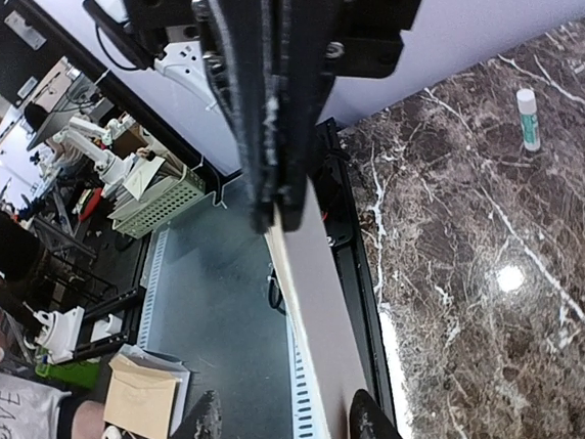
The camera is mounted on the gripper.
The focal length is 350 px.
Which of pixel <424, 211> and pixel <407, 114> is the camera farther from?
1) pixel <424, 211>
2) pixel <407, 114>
2)
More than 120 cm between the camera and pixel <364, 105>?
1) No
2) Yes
1)
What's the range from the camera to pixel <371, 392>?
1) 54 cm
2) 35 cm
2)
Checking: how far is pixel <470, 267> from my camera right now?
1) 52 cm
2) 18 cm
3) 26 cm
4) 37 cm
4)
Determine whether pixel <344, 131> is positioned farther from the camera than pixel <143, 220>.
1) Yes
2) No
2)
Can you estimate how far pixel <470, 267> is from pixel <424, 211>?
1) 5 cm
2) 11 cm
2)
